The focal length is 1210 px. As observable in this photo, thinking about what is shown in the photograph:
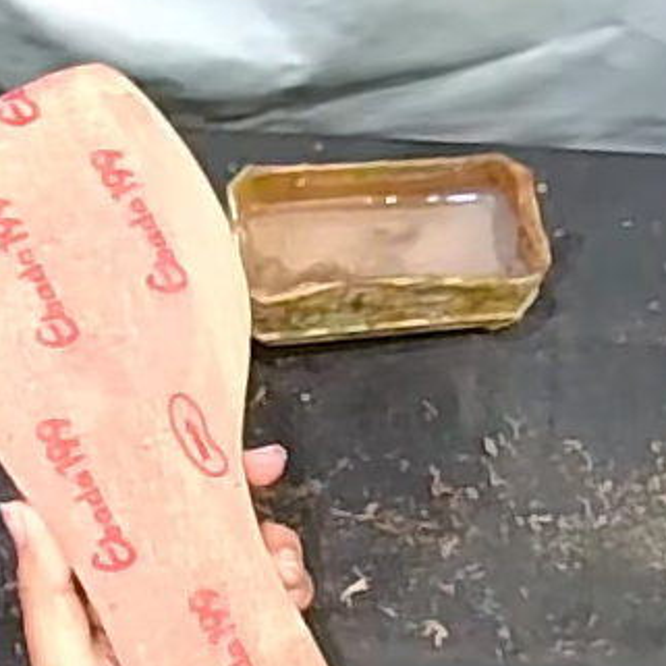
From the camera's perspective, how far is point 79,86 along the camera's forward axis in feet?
1.216

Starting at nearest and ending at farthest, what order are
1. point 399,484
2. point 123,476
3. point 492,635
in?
point 123,476, point 492,635, point 399,484

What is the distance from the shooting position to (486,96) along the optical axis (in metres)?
0.826

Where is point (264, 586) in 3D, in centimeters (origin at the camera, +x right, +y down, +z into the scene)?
(-2.0, 7.5, 35.4)

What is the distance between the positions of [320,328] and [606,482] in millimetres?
139

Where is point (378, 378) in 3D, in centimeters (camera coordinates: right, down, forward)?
(1.9, 2.0, 52.4)

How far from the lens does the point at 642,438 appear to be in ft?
1.725

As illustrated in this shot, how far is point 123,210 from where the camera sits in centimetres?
36.2

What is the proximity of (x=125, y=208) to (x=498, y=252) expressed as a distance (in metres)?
0.212

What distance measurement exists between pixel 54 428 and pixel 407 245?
8.89 inches

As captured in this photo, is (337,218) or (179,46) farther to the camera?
(179,46)

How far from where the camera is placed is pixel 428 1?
734 millimetres

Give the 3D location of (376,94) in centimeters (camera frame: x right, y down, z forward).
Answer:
(2.8, -15.7, 82.2)

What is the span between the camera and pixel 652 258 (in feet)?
1.785

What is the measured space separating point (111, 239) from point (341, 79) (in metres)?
0.449

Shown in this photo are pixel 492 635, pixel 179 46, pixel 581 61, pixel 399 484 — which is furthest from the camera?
pixel 581 61

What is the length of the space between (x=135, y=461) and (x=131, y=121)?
104 millimetres

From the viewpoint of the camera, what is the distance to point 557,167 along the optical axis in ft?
1.838

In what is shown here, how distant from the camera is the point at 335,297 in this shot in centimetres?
48.1

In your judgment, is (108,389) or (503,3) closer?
(108,389)

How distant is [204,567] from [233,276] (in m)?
0.088

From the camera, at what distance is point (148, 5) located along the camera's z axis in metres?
0.707

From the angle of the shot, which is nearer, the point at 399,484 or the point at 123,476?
the point at 123,476
